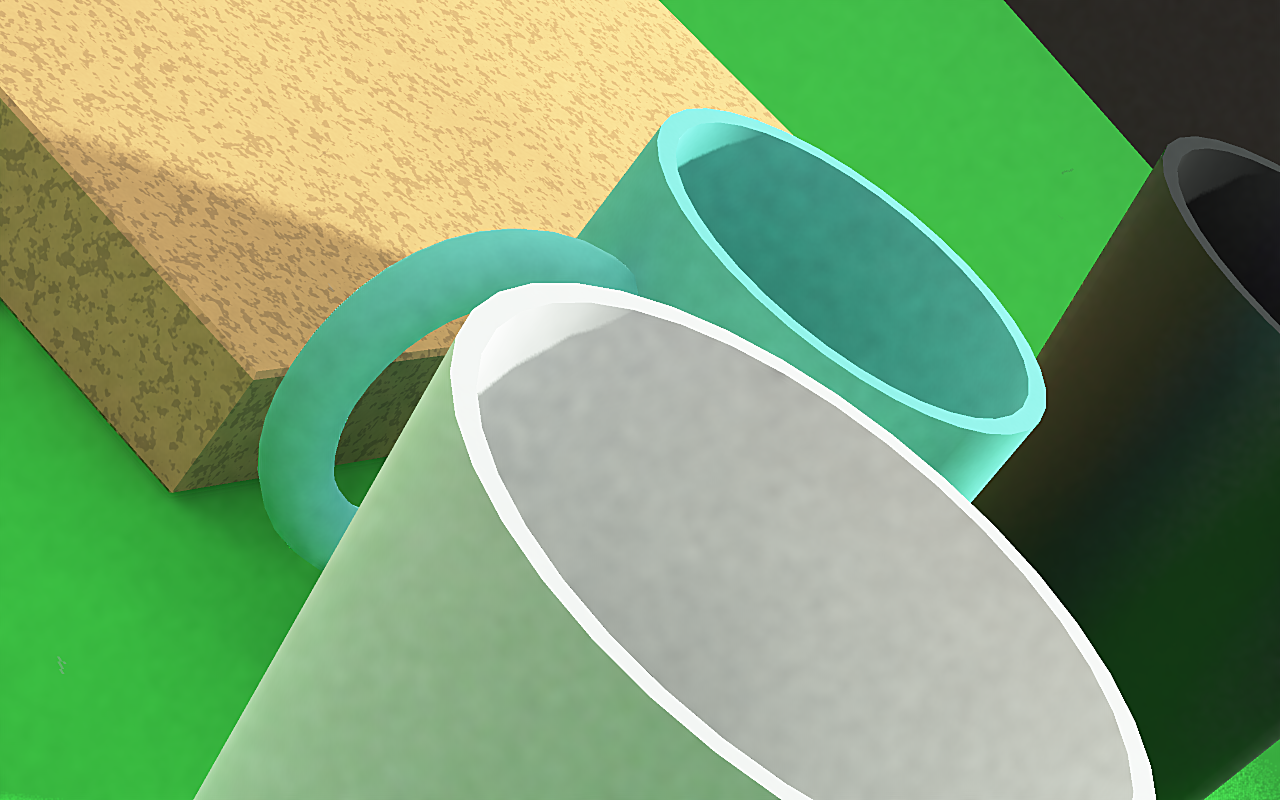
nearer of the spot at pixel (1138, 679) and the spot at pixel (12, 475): The spot at pixel (12, 475)
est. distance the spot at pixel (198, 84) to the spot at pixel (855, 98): 281 millimeters
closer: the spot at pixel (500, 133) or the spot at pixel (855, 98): The spot at pixel (500, 133)
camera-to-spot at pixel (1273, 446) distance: 570 millimeters
